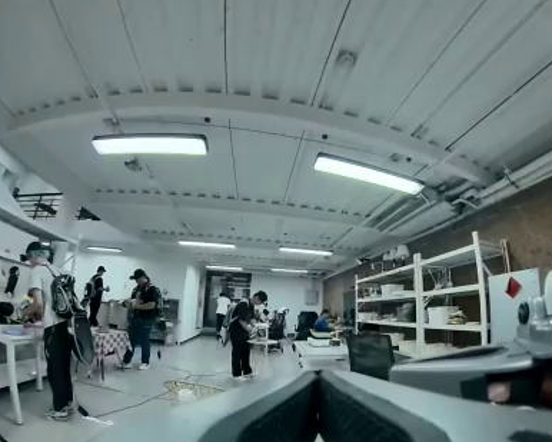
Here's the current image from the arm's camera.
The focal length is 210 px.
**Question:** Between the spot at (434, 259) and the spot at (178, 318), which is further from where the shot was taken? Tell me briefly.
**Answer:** The spot at (178, 318), by depth.

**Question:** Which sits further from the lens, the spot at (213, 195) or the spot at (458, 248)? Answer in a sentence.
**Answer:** The farther one is the spot at (213, 195).

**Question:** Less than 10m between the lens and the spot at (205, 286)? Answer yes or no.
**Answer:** yes

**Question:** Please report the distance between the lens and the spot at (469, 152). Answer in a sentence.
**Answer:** The depth is 1.95m.

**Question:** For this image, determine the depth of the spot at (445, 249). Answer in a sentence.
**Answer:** Its depth is about 2.82m.

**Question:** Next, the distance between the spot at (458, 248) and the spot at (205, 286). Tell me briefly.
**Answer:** Estimated: 5.80m.

